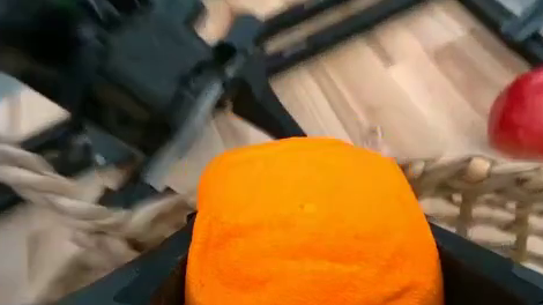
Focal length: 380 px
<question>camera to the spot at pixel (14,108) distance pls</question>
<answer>50.5cm or so.</answer>
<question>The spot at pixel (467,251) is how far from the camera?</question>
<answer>Roughly 7.9cm from the viewpoint.</answer>
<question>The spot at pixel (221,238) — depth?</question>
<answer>Approximately 7.7cm.</answer>
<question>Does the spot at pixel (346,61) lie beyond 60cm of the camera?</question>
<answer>No</answer>
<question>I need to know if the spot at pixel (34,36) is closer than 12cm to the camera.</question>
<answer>No</answer>
